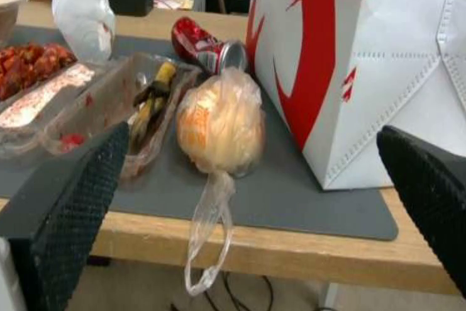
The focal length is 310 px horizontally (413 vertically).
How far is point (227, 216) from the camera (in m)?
0.237
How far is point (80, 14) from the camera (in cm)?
50.4
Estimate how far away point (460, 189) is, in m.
0.082
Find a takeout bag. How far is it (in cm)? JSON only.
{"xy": [388, 17], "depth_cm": 22.3}
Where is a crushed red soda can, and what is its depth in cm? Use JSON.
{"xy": [207, 48], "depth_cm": 44.1}
